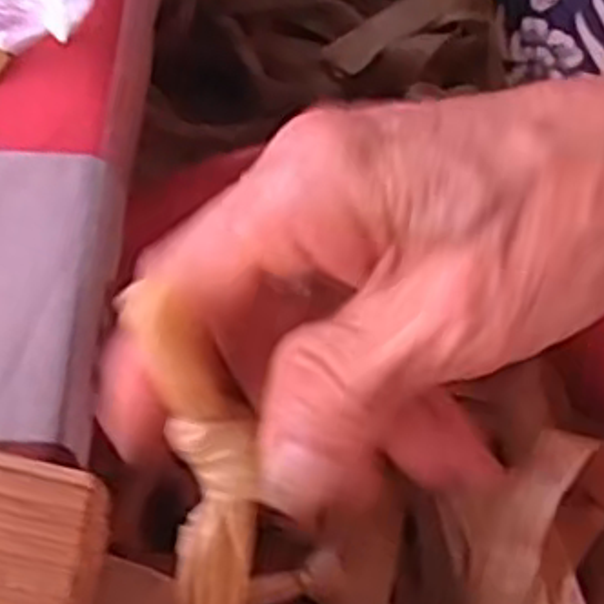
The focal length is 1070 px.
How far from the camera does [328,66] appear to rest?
63.5 centimetres

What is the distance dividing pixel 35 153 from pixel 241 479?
109mm

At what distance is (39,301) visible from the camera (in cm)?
25.9

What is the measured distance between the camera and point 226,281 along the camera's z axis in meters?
0.211

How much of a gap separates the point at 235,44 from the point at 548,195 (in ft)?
1.629

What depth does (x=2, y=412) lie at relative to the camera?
249 millimetres

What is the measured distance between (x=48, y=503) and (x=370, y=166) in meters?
0.088

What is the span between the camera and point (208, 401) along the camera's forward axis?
8.48 inches

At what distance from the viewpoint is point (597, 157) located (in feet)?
0.651

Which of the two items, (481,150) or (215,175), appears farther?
(215,175)

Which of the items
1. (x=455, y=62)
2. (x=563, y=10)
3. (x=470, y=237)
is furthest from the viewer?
(x=455, y=62)

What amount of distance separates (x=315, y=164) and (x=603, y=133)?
0.172 feet

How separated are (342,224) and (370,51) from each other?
1.487 feet

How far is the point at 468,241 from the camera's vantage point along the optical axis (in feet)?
0.651

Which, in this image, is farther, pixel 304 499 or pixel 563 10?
pixel 563 10

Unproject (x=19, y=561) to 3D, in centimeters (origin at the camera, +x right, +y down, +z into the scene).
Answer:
(-5.3, 4.8, 19.7)

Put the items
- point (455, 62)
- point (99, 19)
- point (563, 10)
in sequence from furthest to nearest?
point (455, 62)
point (563, 10)
point (99, 19)

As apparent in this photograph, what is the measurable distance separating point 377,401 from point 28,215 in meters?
0.111

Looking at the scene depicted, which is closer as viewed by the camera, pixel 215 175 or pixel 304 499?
pixel 304 499

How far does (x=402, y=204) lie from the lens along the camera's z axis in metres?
0.201

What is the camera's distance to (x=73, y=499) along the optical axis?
0.202 meters

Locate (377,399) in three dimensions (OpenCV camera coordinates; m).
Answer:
(0.014, 0.019, 0.208)

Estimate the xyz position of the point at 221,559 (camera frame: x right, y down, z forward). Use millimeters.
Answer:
(-17, 53, 223)
